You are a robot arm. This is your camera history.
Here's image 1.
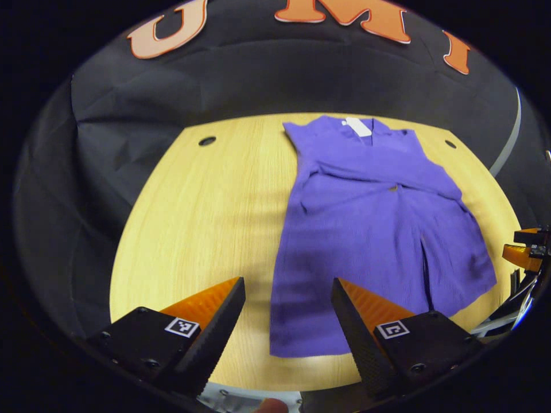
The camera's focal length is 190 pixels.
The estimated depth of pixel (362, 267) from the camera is 21.8 cm.
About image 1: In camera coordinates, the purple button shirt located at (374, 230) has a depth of 25.0 cm.
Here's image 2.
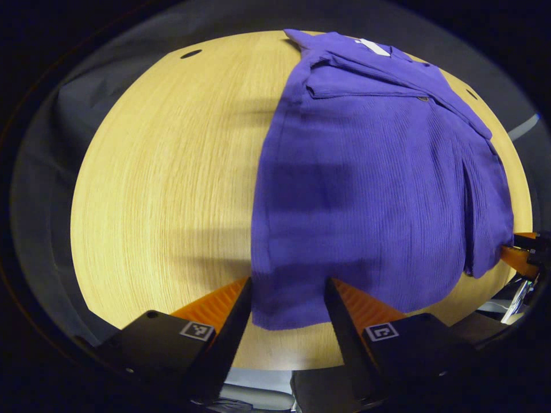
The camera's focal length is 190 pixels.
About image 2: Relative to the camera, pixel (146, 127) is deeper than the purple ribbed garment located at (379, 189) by 3.9 cm.
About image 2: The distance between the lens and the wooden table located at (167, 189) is 16.7 cm.
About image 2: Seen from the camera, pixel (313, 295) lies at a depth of 13.7 cm.
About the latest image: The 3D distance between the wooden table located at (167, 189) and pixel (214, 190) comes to 5.6 cm.
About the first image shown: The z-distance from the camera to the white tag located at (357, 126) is 44.9 cm.
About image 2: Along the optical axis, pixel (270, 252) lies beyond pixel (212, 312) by 5.5 cm.
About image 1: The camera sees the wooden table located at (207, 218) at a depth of 30.5 cm.
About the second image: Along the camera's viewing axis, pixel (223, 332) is 7.1 cm out.
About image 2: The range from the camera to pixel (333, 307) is 11.3 cm.
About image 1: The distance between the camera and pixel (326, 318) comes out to 18.1 cm.
